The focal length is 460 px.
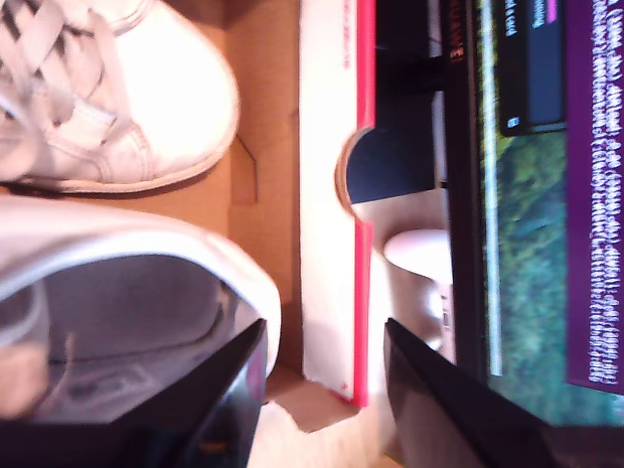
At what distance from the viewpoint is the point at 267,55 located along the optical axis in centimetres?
23.2

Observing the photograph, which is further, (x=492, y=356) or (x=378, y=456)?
(x=378, y=456)

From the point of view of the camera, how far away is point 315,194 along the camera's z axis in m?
0.21

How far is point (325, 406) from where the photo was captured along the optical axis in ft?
0.66

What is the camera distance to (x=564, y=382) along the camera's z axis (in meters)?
0.23

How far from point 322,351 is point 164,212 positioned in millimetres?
108

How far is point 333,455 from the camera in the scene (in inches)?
14.09

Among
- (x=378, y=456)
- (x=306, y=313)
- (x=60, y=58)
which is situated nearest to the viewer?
(x=60, y=58)

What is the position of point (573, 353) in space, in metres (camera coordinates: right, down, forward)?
(0.125, 0.058, 0.219)

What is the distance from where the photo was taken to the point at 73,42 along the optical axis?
0.17 metres

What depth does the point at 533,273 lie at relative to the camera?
0.736 feet

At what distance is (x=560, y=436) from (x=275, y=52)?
21.2cm

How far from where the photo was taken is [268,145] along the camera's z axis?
0.24m

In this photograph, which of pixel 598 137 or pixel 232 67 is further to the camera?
pixel 232 67

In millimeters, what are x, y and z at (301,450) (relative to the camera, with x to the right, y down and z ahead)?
(-8, 157, 334)

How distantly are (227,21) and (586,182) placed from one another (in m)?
0.20

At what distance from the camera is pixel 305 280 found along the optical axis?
0.732 ft

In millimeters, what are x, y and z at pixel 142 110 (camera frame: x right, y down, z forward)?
(-73, -53, 199)

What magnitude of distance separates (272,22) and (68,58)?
97 millimetres

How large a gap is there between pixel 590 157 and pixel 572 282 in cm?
5.8

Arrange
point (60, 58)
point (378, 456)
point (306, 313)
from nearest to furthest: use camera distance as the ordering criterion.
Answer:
point (60, 58) < point (306, 313) < point (378, 456)

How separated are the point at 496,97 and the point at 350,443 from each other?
0.937ft
